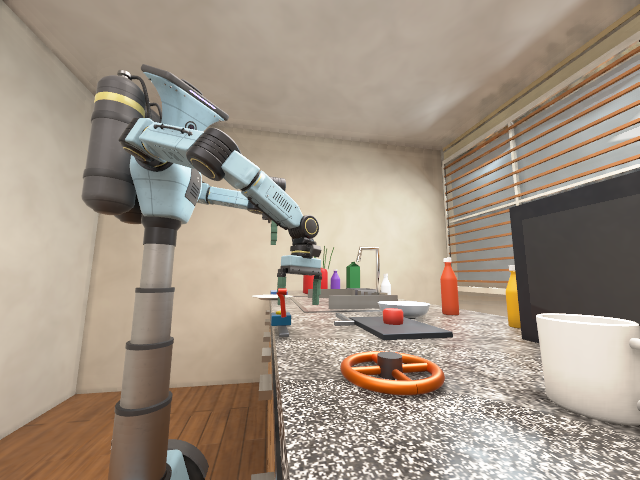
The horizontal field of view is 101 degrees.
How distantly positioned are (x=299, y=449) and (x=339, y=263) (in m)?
2.743

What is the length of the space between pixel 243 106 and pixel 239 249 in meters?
1.428

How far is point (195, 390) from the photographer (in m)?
2.417

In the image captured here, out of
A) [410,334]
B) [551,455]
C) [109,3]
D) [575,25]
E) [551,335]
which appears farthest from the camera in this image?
[575,25]

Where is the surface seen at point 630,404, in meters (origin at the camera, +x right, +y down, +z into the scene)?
(0.301, 0.159, 0.253)

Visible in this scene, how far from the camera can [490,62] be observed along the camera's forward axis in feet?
6.628

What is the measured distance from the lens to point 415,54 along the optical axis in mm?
1953

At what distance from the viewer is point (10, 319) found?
1712 millimetres

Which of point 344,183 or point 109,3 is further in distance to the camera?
point 344,183

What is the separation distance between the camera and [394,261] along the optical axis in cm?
307.9

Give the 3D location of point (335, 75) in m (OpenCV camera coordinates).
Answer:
(0.128, -1.361, 2.163)

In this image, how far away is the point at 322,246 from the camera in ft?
9.636

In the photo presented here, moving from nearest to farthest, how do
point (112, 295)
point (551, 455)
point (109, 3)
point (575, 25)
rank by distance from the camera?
point (551, 455) < point (109, 3) < point (575, 25) < point (112, 295)

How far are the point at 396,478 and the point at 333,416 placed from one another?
3.63 inches

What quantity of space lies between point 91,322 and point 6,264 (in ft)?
3.172

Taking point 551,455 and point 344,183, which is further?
point 344,183

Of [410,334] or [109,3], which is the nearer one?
[410,334]

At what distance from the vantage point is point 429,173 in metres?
3.336

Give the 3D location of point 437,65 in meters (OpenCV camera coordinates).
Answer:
(0.923, -1.371, 2.053)

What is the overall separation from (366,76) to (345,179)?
1.133m

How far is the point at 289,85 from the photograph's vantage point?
7.479 ft

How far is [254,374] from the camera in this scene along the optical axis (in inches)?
103.24

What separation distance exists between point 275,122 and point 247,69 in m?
0.735
